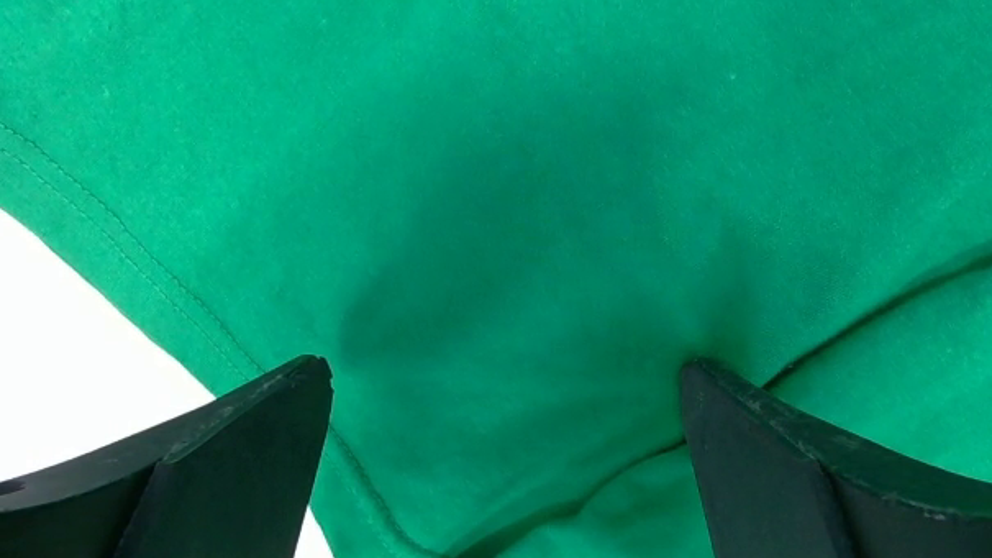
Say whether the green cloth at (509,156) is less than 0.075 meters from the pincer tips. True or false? true
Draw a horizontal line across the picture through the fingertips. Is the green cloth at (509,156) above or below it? above
